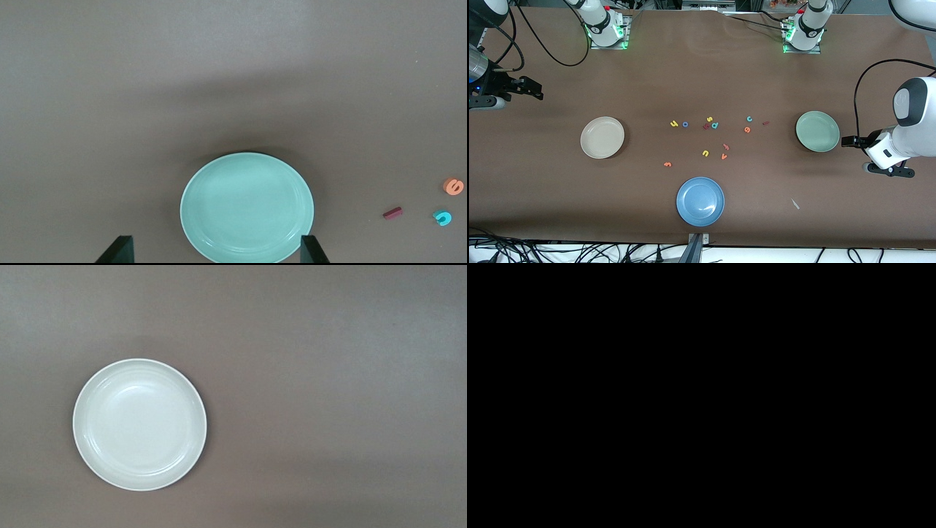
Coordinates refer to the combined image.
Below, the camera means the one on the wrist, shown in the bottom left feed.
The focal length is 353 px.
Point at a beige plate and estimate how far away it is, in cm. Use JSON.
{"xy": [139, 424], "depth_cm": 54.1}
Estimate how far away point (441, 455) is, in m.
0.561
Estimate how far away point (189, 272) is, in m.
0.507
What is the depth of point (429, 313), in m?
0.521
